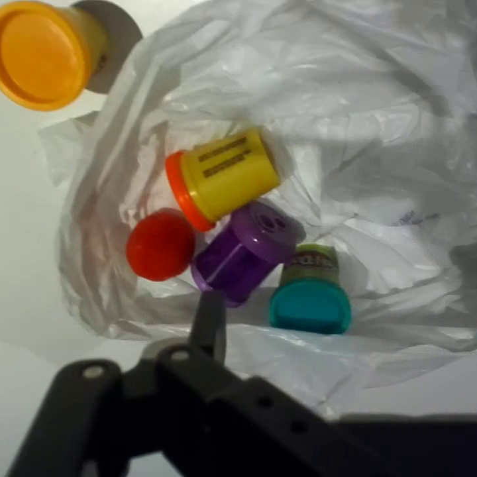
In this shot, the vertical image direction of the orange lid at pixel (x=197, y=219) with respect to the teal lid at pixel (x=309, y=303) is up.
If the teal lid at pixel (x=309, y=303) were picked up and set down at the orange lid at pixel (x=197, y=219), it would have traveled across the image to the left.
